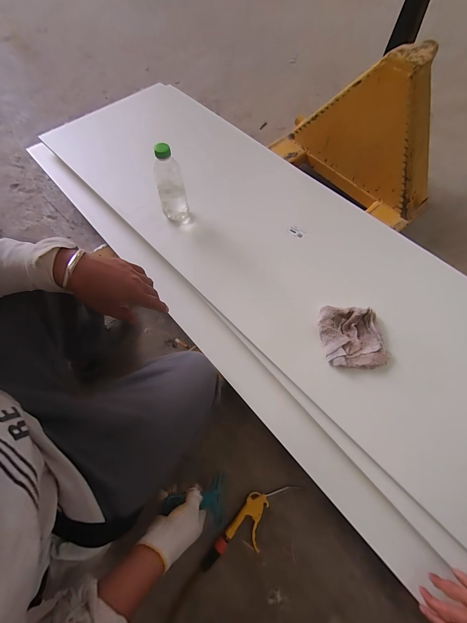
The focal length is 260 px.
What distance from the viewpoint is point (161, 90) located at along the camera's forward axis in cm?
118.0

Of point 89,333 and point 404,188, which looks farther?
point 404,188

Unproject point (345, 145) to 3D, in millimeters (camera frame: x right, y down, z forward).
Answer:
(430, -634, 987)

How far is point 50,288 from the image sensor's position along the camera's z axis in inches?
14.24

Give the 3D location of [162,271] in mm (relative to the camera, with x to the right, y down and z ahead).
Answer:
(-213, -121, 773)

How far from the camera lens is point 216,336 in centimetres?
70.5

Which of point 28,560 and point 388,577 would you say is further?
point 388,577

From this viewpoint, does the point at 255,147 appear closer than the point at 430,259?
No

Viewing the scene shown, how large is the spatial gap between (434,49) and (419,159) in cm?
31.3

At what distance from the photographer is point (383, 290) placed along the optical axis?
2.830 ft

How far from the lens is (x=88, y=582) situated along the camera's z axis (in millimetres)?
354

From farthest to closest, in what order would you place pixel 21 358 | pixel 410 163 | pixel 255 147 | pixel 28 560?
1. pixel 255 147
2. pixel 410 163
3. pixel 21 358
4. pixel 28 560

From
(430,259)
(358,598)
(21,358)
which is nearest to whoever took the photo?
(21,358)

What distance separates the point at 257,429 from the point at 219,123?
51.13 inches

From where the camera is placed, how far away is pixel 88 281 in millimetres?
367

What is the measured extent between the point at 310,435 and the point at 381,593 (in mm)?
388

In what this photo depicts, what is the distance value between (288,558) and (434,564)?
31.2 cm

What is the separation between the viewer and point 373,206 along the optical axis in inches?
40.47

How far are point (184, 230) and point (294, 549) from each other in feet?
3.028

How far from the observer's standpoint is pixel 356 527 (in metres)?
0.550

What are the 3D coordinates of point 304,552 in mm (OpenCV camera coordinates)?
(176, 595, 636)

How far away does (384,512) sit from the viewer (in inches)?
21.33

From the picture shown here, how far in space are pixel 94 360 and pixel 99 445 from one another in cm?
28.5
